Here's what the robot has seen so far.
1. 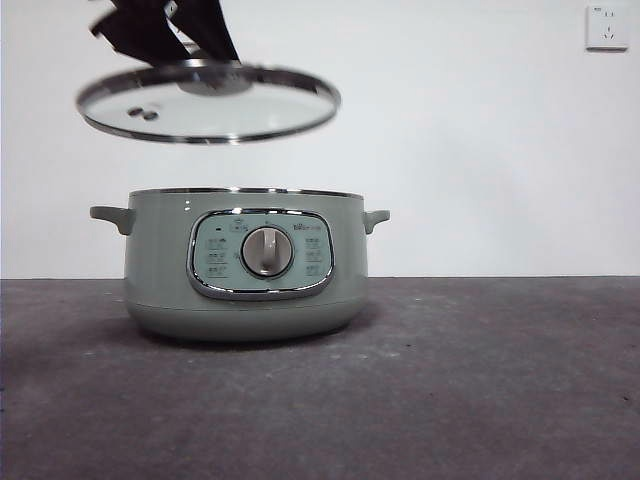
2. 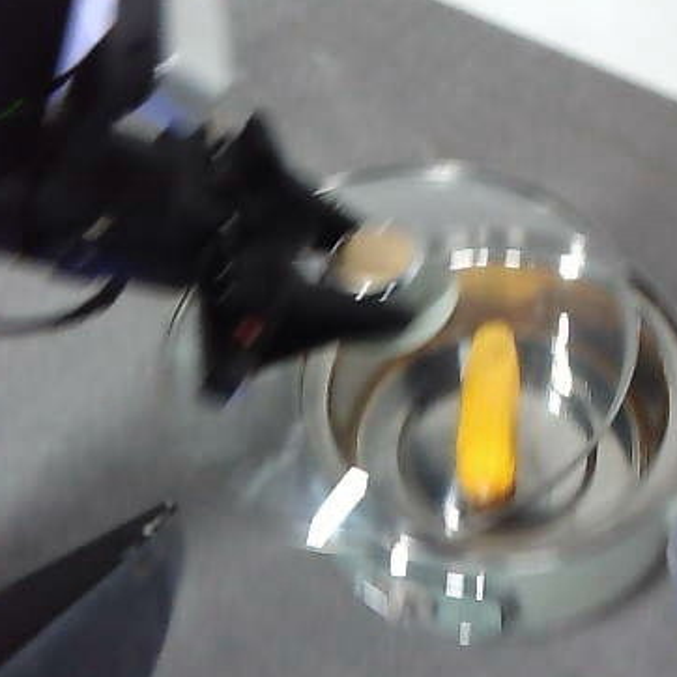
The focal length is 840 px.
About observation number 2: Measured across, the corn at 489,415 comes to four centimetres.
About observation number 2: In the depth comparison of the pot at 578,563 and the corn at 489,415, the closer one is the pot.
